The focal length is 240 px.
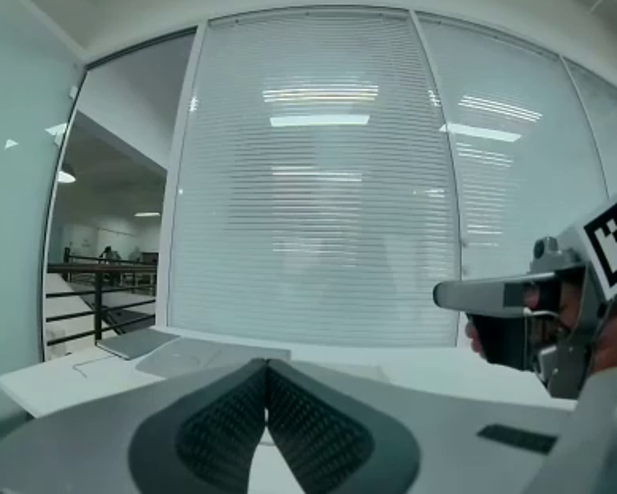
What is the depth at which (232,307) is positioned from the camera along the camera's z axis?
0.79 meters

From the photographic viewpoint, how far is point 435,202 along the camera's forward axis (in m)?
0.81

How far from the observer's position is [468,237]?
0.79 m

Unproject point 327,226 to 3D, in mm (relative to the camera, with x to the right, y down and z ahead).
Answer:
(65, -69, 810)

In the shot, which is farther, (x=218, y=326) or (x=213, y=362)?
(x=218, y=326)

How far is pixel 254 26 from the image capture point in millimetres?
887

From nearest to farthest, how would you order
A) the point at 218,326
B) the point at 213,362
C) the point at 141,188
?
the point at 213,362, the point at 218,326, the point at 141,188

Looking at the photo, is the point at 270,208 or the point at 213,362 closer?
the point at 213,362

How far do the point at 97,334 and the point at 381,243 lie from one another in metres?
2.31

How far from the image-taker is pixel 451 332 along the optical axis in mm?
775

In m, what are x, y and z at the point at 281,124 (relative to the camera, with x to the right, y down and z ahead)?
(-0.090, -0.463, 0.841)

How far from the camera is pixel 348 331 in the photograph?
0.79 m

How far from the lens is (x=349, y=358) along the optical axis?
2.256 feet

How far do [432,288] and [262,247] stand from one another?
0.59 meters

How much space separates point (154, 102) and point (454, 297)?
250.4 cm

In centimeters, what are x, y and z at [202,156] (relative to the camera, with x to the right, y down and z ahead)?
(-40.7, -35.9, 83.6)

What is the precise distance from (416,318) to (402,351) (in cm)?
12.0

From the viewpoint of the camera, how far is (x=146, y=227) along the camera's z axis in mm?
2868

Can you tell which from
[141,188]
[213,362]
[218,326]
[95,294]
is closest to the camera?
[213,362]

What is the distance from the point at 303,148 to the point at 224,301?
0.62 metres

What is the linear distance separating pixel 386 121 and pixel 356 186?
0.29m

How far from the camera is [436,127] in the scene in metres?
0.83

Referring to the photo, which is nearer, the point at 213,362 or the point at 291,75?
the point at 213,362
